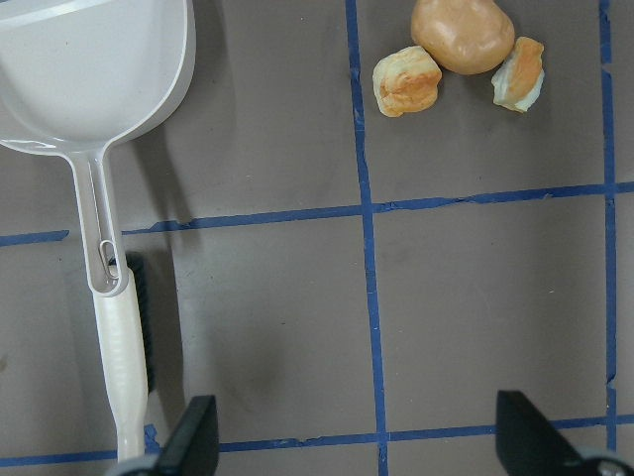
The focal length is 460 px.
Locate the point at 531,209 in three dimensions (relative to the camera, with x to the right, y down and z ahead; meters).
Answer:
(0.208, -0.028, 0.451)

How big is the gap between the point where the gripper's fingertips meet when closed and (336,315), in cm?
30.9

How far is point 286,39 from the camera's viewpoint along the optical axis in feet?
1.446

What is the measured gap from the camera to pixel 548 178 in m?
0.448

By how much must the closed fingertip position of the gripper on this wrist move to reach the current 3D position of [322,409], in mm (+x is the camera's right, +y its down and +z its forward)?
(-8, 120, 319)

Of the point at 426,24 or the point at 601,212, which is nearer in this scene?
the point at 426,24

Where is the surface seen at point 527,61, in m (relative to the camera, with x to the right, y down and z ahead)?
(0.182, -0.154, 0.402)

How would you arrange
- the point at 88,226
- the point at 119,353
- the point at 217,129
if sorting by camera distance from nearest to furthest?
the point at 88,226, the point at 119,353, the point at 217,129

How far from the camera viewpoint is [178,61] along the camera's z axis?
44.3 cm

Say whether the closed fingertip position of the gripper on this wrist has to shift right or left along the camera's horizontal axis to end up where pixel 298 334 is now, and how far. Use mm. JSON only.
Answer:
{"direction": "left", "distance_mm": 33}

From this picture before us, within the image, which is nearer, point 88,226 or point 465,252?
point 88,226

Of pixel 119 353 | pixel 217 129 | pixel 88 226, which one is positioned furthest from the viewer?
pixel 217 129

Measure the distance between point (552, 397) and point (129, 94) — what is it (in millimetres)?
522

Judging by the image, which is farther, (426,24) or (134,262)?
(134,262)

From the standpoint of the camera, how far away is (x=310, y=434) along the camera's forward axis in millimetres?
482

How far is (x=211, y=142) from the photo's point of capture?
45.4cm

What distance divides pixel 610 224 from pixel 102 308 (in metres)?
0.488

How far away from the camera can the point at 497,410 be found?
145mm

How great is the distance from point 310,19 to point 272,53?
0.047 metres

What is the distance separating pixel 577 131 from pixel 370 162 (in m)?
0.200

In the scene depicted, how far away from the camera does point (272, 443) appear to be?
0.484m

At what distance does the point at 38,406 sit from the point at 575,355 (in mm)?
562

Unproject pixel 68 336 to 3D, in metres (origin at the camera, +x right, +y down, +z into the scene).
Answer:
(-0.261, 0.103, 0.479)

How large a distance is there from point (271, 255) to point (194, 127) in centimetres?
14.7

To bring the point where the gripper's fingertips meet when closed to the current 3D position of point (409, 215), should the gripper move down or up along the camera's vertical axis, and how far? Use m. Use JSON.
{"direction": "up", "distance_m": 0.080}

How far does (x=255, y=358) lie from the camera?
0.475 meters

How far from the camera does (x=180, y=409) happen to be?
48.3 centimetres
